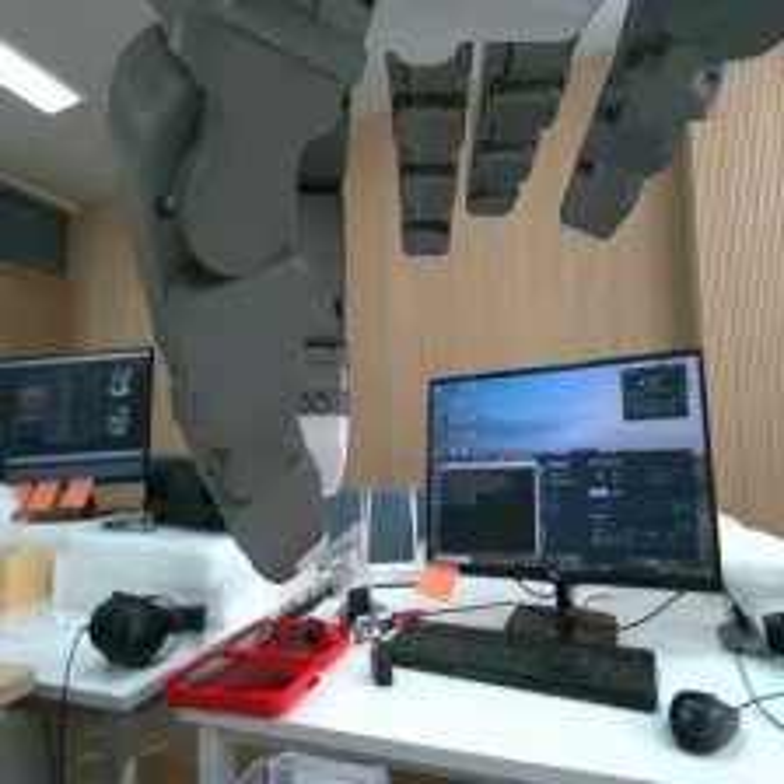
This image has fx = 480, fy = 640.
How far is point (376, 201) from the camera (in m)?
3.105
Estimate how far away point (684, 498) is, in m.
0.835
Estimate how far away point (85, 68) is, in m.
2.911
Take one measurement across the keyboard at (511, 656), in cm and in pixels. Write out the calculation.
Real size ≈ 42.1 cm
Edge pixels: (398, 636), (656, 683)
Apparent size = √((656 − 398)² + (683 − 636)²) = 262 px
